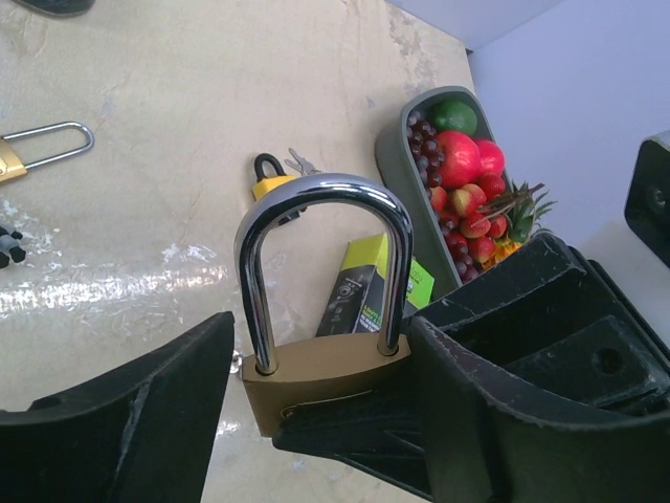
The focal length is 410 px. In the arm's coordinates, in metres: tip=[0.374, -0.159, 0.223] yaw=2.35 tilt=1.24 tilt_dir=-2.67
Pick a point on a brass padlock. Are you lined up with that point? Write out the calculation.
Brass padlock: pixel (314, 372)
Spot straight below the gripper: (319, 322)
Gap right in the picture ≈ -0.006 m
Gap up in the picture ≈ -0.018 m
Picture right, in the arm's axes = (cos(yaw), sin(yaw)) = (cos(2.35), sin(2.35)) = (-0.703, 0.711)
Picture up, in the arm's axes = (-sin(yaw), cos(yaw)) = (-0.711, -0.703)
Move = gap right × picture right + gap up × picture up = -0.006 × (-0.703, 0.711) + (-0.018) × (-0.711, -0.703) = (0.017, 0.008) m
Target = tip + move = (0.374, -0.159) + (0.017, 0.008) = (0.391, -0.151) m
Distance to move = √(0.017² + 0.008²) = 0.019 m
Lined up (within 0.02 m)? 0.019 < 0.02, so yes
